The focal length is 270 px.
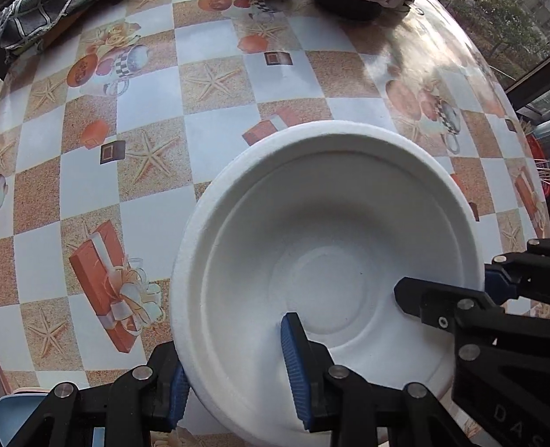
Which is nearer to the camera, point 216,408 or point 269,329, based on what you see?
point 216,408

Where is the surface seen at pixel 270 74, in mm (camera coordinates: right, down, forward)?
(0, -141, 228)

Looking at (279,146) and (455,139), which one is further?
(455,139)

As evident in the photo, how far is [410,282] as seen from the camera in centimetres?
10.9

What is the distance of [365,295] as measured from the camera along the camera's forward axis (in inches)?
4.94

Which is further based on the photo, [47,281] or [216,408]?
[47,281]

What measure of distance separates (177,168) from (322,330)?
0.16 m

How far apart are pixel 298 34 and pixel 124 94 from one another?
0.629ft

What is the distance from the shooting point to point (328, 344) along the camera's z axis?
12.1cm

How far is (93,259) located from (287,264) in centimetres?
16.0

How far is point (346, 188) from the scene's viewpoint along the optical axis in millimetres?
113

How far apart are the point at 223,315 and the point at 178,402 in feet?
0.14

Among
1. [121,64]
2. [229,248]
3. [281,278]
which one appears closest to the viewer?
[229,248]

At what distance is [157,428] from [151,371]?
1.9 cm

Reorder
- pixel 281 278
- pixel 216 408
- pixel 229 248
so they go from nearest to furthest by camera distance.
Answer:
pixel 216 408, pixel 229 248, pixel 281 278

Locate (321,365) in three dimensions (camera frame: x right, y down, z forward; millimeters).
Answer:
(16, 44, 76)

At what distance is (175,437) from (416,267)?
218mm

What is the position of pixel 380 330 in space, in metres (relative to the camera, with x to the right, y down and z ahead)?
(0.054, 0.051, 0.120)

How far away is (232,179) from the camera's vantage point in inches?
3.46

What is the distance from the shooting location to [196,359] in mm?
79

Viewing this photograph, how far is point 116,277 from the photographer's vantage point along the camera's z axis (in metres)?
0.18

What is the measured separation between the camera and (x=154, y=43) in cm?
22.5

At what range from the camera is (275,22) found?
0.24 metres
